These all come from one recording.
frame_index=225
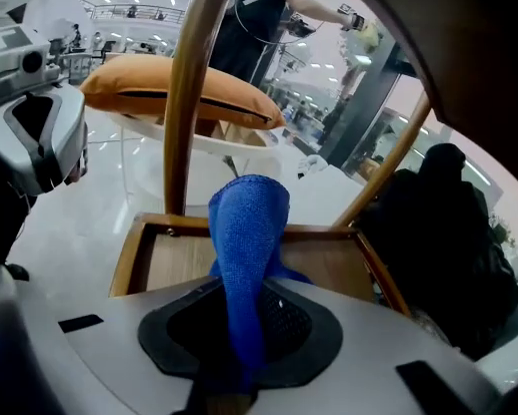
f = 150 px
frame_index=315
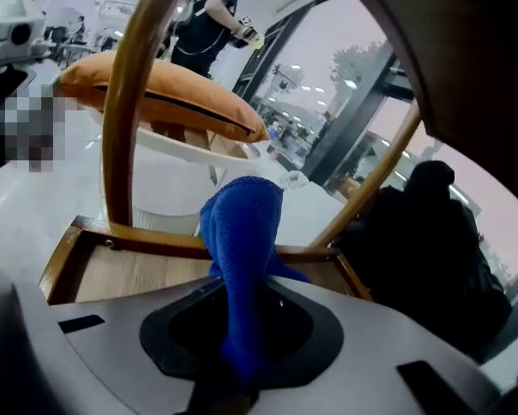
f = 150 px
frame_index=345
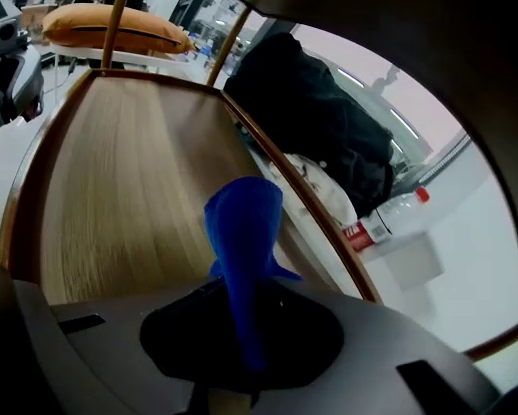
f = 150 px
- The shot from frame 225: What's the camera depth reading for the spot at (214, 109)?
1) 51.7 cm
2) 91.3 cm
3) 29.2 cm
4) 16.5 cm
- 3
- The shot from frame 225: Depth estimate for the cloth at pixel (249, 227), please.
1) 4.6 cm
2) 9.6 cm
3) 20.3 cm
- 2
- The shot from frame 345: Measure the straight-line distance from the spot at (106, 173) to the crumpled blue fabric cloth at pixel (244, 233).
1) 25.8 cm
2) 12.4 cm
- 2
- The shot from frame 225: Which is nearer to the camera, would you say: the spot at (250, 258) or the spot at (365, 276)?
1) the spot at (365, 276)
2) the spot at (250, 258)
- 2
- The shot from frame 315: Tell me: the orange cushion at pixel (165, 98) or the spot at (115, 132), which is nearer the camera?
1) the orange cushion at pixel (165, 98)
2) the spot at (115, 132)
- 2
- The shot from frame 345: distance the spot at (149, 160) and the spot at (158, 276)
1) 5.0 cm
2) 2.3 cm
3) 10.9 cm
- 3
